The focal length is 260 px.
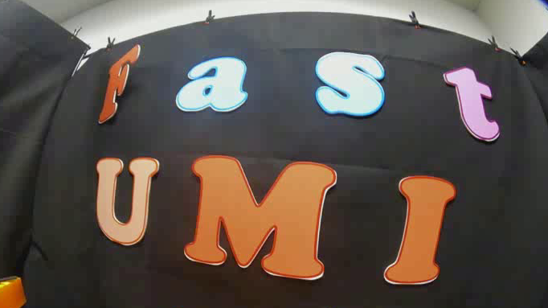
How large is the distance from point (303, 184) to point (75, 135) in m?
0.785

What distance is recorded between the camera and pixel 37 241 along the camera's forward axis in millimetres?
559

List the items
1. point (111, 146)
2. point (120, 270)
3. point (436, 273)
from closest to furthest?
point (436, 273) < point (120, 270) < point (111, 146)

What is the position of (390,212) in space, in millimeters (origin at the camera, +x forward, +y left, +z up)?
(556, -281, -145)

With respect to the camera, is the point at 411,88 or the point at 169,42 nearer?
the point at 411,88

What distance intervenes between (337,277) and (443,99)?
639mm

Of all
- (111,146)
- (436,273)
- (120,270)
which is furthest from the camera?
(111,146)

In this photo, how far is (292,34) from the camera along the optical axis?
771mm

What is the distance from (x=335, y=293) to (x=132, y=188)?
648mm

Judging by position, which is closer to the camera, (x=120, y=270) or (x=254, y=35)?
(x=120, y=270)

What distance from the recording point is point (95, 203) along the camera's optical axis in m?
0.660

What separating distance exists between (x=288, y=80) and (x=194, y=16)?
648 mm

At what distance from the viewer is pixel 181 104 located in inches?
28.75

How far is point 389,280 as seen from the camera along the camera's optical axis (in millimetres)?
506

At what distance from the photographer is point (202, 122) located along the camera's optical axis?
697 mm

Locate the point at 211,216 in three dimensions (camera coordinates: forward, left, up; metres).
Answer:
(0.603, 0.153, -0.172)

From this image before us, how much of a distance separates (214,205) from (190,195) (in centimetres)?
7.9

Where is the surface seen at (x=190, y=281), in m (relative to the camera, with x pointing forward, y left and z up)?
(0.562, 0.213, -0.365)

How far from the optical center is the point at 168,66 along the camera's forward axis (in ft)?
2.613

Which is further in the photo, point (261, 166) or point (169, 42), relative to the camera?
point (169, 42)

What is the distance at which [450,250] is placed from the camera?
0.508 metres

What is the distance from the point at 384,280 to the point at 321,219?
0.771 ft

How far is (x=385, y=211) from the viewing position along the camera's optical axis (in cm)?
55.8
